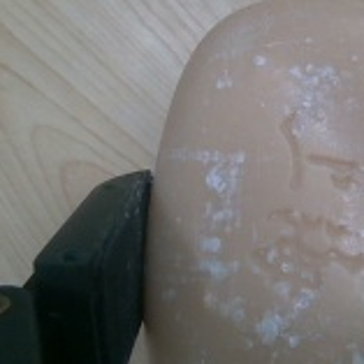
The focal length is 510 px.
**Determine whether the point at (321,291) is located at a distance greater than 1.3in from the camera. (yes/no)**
yes

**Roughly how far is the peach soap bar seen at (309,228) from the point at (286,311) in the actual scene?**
Just about 0.5in.

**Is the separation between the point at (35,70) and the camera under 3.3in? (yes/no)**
no

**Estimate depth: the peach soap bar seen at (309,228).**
Roughly 2.6in from the viewpoint.

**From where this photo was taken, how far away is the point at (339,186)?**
Roughly 2.7in.

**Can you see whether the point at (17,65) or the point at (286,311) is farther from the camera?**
Probably the point at (17,65).

